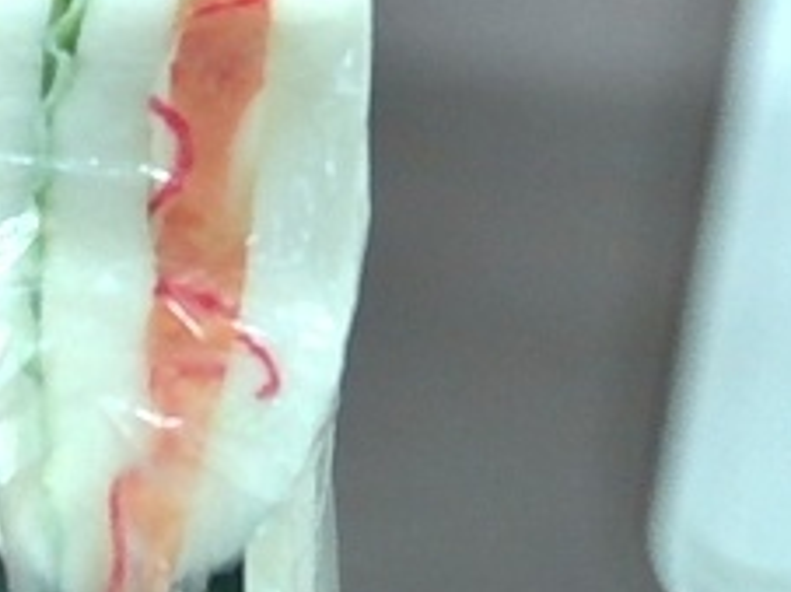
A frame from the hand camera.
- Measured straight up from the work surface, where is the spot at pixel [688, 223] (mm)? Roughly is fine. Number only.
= 0
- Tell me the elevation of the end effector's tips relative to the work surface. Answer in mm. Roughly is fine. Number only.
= 194
